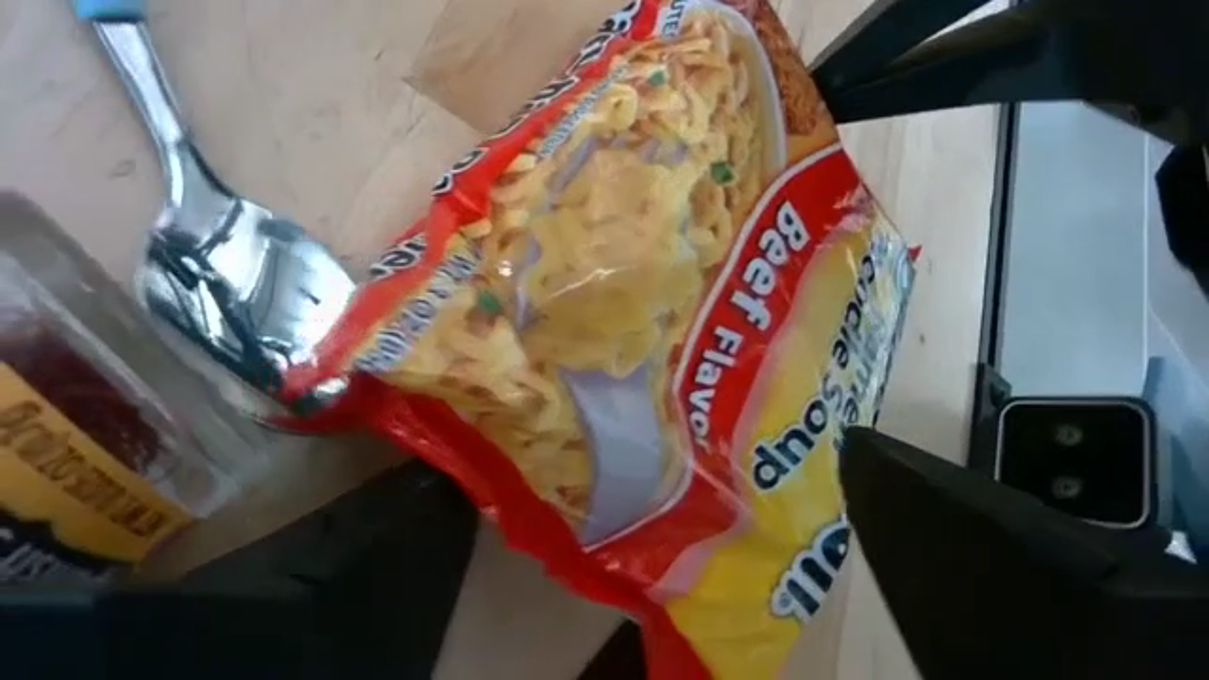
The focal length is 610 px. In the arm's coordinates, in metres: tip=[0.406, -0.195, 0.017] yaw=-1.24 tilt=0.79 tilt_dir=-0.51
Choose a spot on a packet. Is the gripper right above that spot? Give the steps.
Packet: at (643, 323)
Where the gripper would land: (666, 452)
Gap right in the image ~ -0.015 m
Gap up in the image ~ 0.020 m
Image right, in the arm's axes = (cos(yaw), sin(yaw)) = (cos(-1.24), sin(-1.24)) = (0.325, -0.946)
Image up, in the arm's axes = (-sin(yaw), cos(yaw)) = (0.946, 0.325)
Move = gap right * image right + gap up * image up = -0.015 * (0.325, -0.946) + 0.020 * (0.946, 0.325) = (0.014, 0.021) m
New position = tip + move = (0.406, -0.195) + (0.014, 0.021) = (0.420, -0.174) m
Distance to move = sqrt(0.014**2 + 0.021**2) = 0.025 m
Lined up (within 0.02 m)? 0.025 >= 0.02, so no
